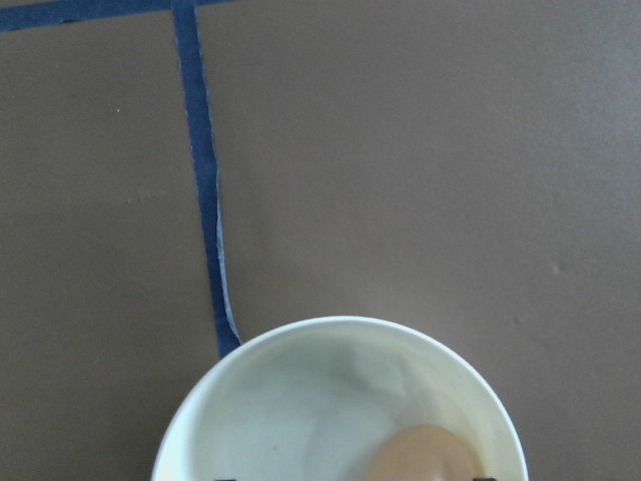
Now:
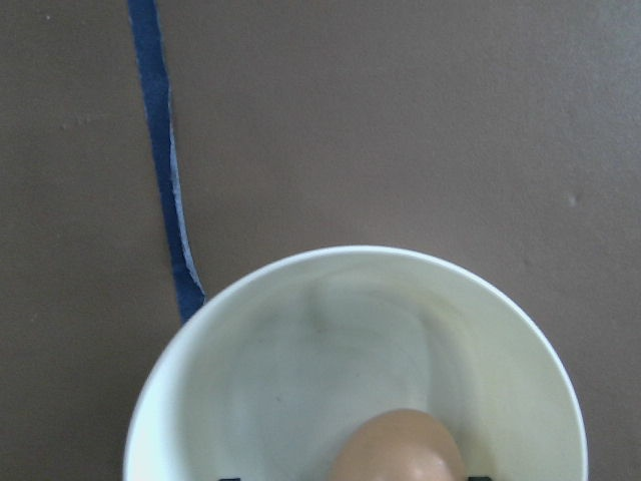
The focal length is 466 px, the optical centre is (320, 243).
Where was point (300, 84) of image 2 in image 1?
[326, 169]
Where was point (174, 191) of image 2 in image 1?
[219, 257]
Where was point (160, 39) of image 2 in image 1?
[211, 130]
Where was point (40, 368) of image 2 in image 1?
[101, 405]
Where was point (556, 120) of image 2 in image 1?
[542, 201]
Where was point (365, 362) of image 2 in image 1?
[377, 405]
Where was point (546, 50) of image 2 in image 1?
[534, 142]
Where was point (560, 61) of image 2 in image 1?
[545, 151]
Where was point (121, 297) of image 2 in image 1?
[171, 345]
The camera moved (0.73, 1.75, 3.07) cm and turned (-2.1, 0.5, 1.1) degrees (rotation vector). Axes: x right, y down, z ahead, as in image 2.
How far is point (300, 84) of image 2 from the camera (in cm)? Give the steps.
Same point in image 1: (326, 169)
Lens distortion: small
Corrected for the turn = (326, 169) rotated by (2.1, -0.5, -1.1) degrees = (320, 151)
Disparity in y = 151 − 84 = 67 px
Pixels from centre = 151 − 243 = -92 px
Depth = (focal length × move down − pixels from centre × move ahead) ÷ disparity = (466 × 1.75 − (-92) × 3.07) ÷ 67 = (815.5 − (-282.44)) ÷ 67 = 1097.94 ÷ 67 = 16.4 cm
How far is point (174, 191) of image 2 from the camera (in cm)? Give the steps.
Same point in image 1: (219, 257)
Lens distortion: small
Corrected for the turn = (219, 257) rotated by (2.1, -0.5, -1.1) degrees = (215, 242)
Disparity in y = 242 − 191 = 51 px
Pixels from centre = 242 − 243 = -1 px
Depth = (focal length × move down − pixels from centre × move ahead) ÷ disparity = (466 × 1.75 − (-1) × 3.07) ÷ 51 = (815.5 − (-3.07)) ÷ 51 = 818.57 ÷ 51 = 16.1 cm
